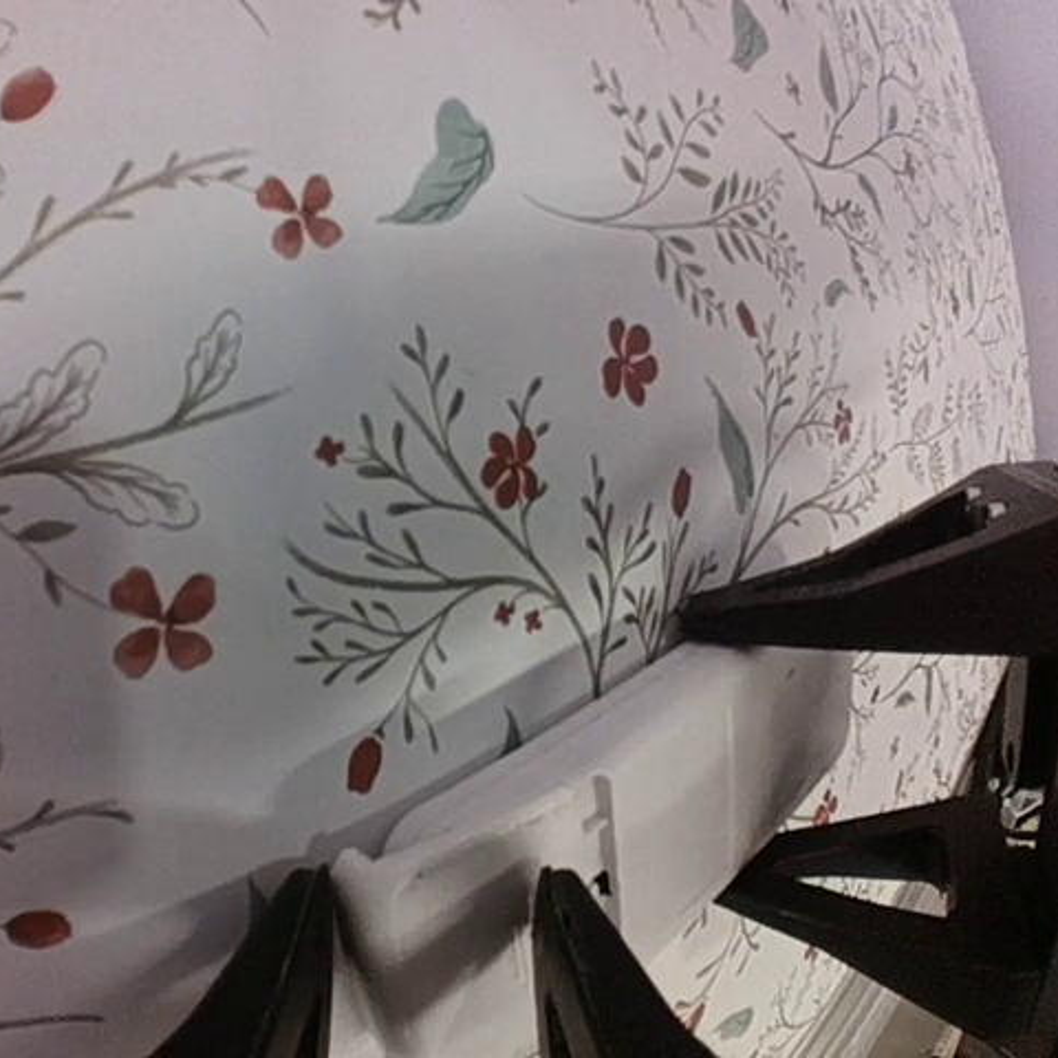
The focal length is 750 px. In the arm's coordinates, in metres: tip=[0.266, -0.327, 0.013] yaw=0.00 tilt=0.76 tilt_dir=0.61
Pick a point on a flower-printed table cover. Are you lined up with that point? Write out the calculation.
Flower-printed table cover: at (245, 380)
Spot straight below the gripper: (434, 906)
Gap right in the image ≈ -0.019 m
Gap up in the image ≈ 0.069 m
Image right, in the arm's axes = (cos(yaw), sin(yaw)) = (cos(0.00), sin(0.00)) = (1.000, 0.000)
Image up, in the arm's axes = (-sin(yaw), cos(yaw)) = (0.000, 1.000)
Move = gap right × image right + gap up × image up = -0.019 × (1.000, 0.000) + 0.069 × (0.000, 1.000) = (-0.019, 0.069) m
New position = tip + move = (0.266, -0.327) + (-0.019, 0.069) = (0.247, -0.258) m
Length of the move = √((-0.019)² + 0.069²) = 0.072 m
Lined up (within 0.02 m)? 0.072 ≥ 0.02, so no
